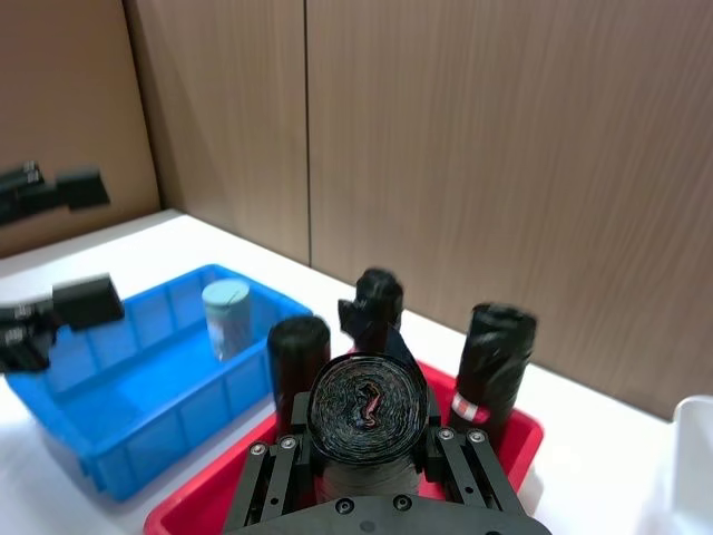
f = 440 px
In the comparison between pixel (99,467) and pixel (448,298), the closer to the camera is pixel (99,467).
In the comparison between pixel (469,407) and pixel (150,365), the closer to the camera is pixel (469,407).
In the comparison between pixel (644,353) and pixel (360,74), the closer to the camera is pixel (644,353).
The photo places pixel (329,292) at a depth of 626 mm.
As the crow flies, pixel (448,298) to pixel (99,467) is 395 mm.
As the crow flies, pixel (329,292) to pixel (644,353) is 380 mm.
